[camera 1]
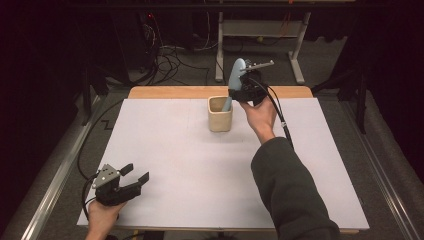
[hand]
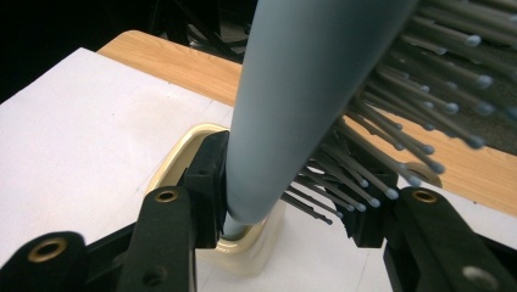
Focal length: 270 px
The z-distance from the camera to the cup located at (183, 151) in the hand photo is 20 cm.
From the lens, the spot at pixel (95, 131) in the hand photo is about 34 cm away.
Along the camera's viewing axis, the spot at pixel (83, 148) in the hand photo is 33 cm out.
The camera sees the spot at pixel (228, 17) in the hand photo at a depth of 170 cm.
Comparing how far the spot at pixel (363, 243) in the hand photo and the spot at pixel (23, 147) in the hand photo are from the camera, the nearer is the spot at pixel (363, 243) in the hand photo.
